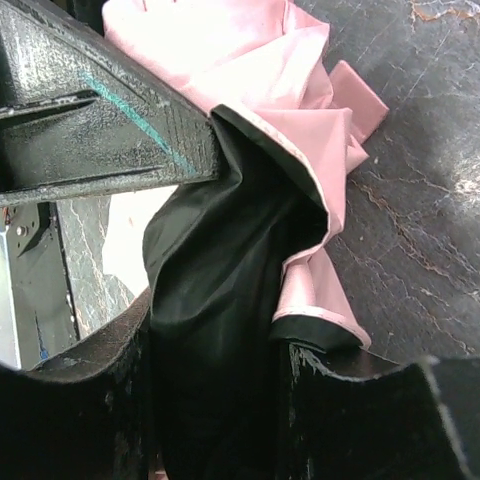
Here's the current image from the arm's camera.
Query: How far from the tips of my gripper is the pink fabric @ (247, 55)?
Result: It measures 0.082 m.
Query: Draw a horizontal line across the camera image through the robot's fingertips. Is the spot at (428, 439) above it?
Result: No.
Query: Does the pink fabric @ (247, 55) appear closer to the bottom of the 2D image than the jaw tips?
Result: No.
